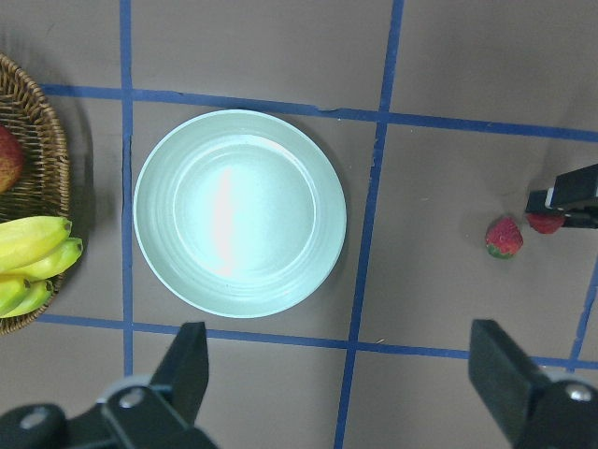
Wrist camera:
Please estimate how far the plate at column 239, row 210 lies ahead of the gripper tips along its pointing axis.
About 26.5 centimeters.

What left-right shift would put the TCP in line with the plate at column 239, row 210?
8.2 centimeters to the left or so.

